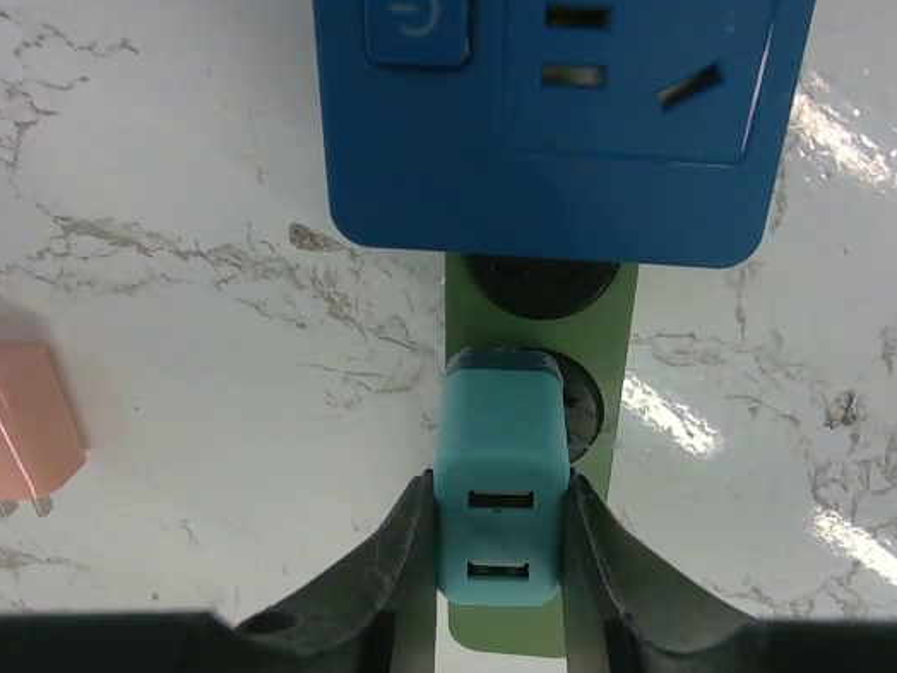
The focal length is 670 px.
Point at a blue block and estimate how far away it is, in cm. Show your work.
Location: (550, 154)
Endpoints: (322, 125), (786, 125)
Size in the image = 786 − 322 = 464 px
Real size ≈ 5.8 cm
Depth = focal length × real size ÷ size in the image = 670 × 5.8 ÷ 464 = 8.4 cm
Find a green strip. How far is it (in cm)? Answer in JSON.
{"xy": [502, 627], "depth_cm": 21.3}
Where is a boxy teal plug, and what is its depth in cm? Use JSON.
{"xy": [502, 432], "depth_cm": 12.9}
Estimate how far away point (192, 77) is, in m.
0.17
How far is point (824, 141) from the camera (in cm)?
16.5
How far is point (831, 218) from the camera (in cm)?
17.3
